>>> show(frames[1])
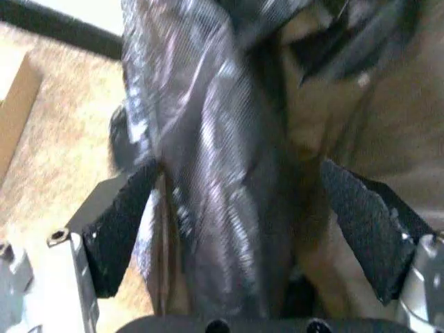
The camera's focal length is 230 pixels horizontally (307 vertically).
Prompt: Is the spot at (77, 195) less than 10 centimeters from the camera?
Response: No.

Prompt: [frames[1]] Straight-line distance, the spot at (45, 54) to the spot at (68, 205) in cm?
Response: 21.3 centimeters.

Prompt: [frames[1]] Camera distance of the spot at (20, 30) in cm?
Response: 38.3 centimeters.

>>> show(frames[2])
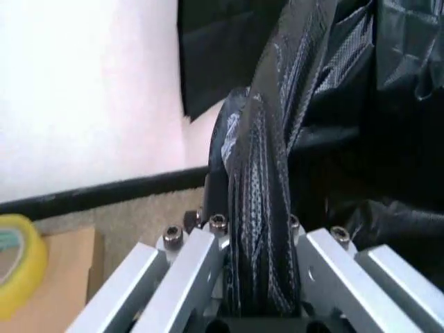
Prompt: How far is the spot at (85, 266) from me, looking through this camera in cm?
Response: 39.7 centimeters.

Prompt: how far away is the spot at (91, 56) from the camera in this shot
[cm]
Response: 34.7 centimeters.

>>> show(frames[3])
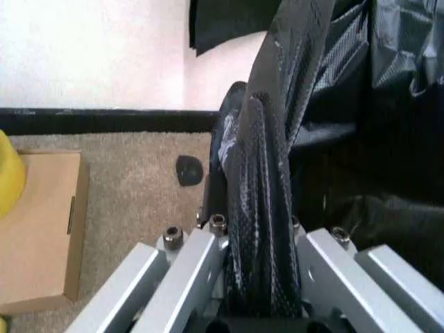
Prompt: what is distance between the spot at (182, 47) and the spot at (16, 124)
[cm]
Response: 33.7 centimeters.

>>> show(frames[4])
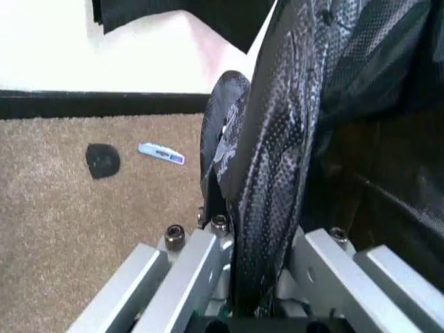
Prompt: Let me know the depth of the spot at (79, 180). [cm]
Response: 41.7 centimeters.

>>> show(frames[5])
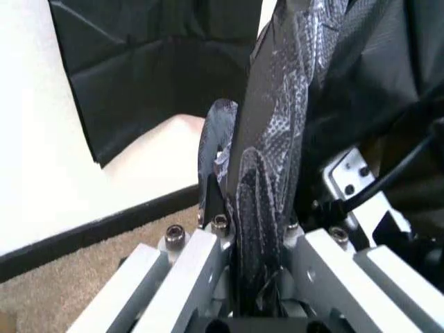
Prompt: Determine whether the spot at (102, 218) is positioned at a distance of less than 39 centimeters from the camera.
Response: No.

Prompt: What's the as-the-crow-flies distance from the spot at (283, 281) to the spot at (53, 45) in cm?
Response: 36.2 centimeters.

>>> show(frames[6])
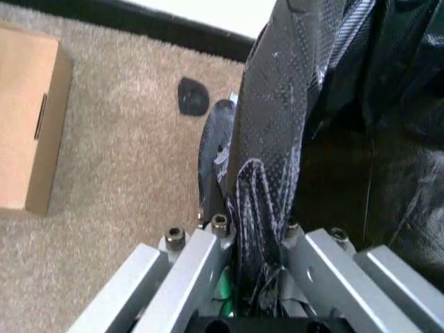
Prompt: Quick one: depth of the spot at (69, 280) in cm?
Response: 30.2 centimeters.

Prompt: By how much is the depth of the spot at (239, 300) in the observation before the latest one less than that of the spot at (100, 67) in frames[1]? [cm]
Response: 32.2 centimeters.

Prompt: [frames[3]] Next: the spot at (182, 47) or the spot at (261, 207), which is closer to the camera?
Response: The spot at (261, 207).

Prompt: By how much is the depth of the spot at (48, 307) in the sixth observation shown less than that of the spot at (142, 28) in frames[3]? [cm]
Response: 7.4 centimeters.

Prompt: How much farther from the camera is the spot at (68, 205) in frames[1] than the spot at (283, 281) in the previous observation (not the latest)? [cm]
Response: 23.9 centimeters.

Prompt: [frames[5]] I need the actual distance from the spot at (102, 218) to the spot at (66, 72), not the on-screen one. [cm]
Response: 28.0 centimeters.

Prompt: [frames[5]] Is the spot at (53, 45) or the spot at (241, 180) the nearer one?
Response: The spot at (241, 180).

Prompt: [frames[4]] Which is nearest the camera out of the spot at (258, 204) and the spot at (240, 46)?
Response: The spot at (258, 204).

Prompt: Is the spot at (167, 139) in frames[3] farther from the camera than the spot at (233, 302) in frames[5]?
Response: Yes.

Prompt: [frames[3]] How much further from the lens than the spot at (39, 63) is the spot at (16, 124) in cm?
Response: 6.1 centimeters.

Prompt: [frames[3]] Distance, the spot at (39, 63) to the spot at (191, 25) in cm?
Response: 25.7 centimeters.

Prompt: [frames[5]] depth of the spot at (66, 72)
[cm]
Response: 27.6 centimeters.

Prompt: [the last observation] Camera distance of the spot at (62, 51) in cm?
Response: 32.9 centimeters.

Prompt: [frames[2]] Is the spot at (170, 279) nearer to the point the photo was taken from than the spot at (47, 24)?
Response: Yes.

